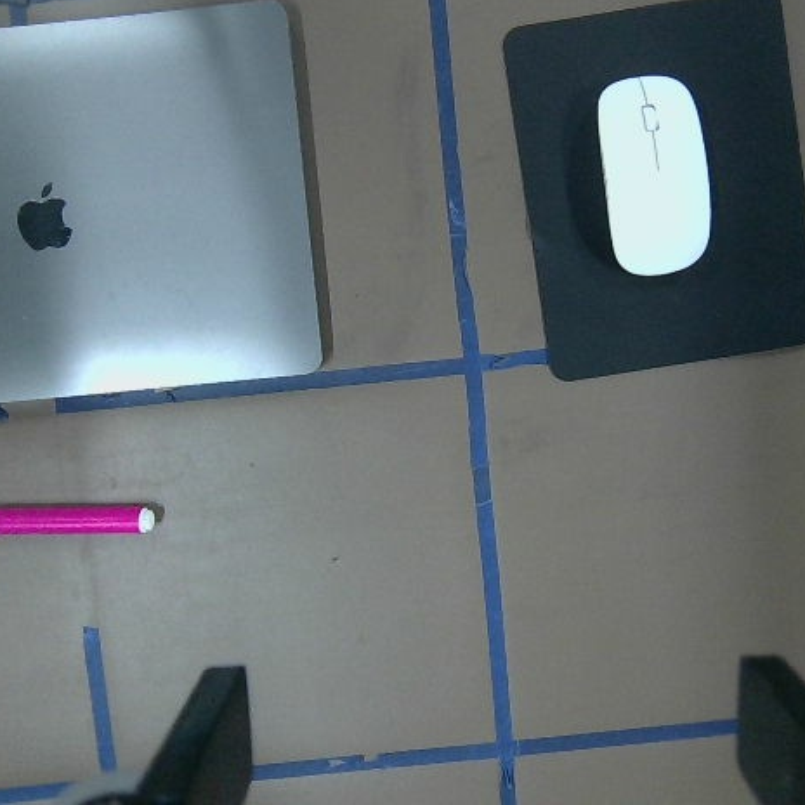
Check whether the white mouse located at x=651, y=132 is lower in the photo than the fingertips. No
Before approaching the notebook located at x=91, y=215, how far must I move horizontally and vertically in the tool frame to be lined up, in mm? 210 mm left and 123 mm up
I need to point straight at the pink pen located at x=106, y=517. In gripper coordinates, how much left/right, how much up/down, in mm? 203 mm left and 54 mm down
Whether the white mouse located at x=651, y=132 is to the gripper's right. Yes
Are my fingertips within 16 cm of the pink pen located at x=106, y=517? No
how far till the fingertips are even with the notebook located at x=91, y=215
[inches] About 12.8 in
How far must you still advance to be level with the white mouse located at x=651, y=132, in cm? About 31.3 cm
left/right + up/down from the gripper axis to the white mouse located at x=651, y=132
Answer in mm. 112 mm right and 168 mm up
